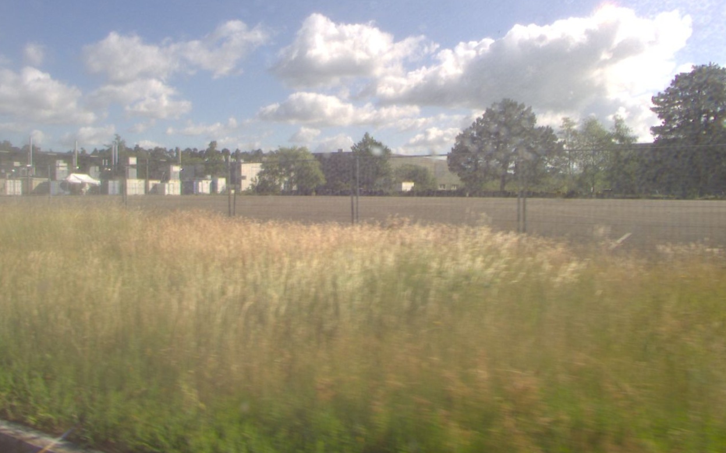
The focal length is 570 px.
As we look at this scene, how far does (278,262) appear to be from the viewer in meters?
6.91

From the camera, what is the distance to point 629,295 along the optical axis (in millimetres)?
5338

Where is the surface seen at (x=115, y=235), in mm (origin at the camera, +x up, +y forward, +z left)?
(-131, 8756, 3883)

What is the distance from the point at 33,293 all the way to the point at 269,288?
2440mm

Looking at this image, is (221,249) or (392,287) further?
(221,249)

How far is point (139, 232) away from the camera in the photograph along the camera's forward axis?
29.4 ft

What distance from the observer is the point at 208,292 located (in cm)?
604

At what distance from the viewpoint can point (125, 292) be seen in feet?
19.1

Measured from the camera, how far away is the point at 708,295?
18.9 feet

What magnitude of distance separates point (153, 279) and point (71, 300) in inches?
42.5

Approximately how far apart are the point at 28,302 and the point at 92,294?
1.92ft

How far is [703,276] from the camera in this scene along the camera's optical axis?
20.0 ft

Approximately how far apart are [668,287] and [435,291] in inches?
92.5

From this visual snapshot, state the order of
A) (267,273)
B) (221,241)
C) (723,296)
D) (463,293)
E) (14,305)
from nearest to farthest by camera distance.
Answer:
(463,293)
(14,305)
(723,296)
(267,273)
(221,241)

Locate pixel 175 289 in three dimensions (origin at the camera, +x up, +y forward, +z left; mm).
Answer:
(-647, 6051, 2014)

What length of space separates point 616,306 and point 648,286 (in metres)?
0.44

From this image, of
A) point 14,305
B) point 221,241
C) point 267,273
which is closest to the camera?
point 14,305

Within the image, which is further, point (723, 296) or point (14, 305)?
point (723, 296)

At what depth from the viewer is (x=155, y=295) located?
5470 millimetres

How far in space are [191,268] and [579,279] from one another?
4.38 metres

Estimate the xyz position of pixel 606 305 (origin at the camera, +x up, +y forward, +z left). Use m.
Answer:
(-0.69, 5.38, -2.21)

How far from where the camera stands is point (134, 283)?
6.54 m

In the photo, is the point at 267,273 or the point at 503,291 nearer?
the point at 503,291
